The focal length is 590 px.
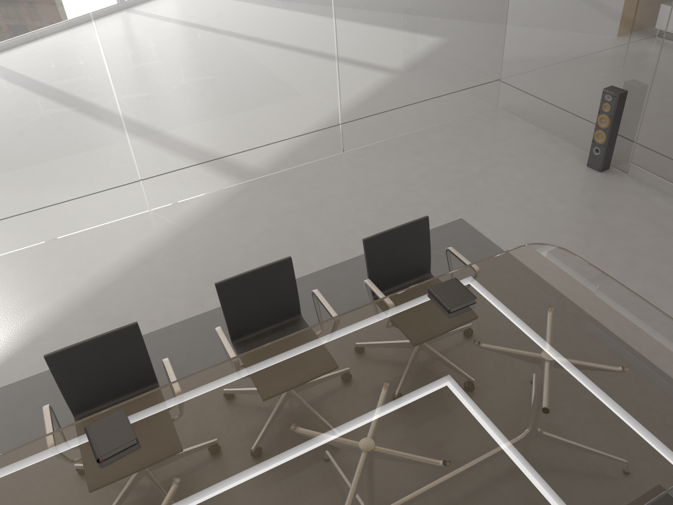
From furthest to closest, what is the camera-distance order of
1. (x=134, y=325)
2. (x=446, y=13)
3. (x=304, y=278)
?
(x=446, y=13) → (x=304, y=278) → (x=134, y=325)

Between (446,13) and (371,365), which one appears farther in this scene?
(446,13)

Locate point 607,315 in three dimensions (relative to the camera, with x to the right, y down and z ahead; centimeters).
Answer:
(124, 29, 273)

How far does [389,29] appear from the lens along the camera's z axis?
17.2ft

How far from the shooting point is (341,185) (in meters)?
5.22

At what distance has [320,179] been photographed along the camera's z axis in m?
5.33

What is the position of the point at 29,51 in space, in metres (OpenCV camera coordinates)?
(-2.10, -1.38, 4.06)

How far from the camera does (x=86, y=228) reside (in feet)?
16.1

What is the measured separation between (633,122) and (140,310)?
4.12m

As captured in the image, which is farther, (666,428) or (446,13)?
(446,13)

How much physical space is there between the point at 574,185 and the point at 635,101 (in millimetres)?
798

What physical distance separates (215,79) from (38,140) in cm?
141

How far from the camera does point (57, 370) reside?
2.68 m

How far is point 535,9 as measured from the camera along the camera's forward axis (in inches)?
213

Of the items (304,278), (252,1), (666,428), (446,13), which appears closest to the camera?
(666,428)

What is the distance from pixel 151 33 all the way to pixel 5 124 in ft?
4.03

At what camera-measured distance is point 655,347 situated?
2558 millimetres

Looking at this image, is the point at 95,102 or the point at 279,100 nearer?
the point at 95,102

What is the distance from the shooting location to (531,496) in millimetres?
2056

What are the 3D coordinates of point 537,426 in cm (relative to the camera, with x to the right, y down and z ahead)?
(77, 67, 228)

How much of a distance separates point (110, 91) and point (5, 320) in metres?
1.81

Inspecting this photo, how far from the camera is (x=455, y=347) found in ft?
8.63

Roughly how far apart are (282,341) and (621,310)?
62.0 inches
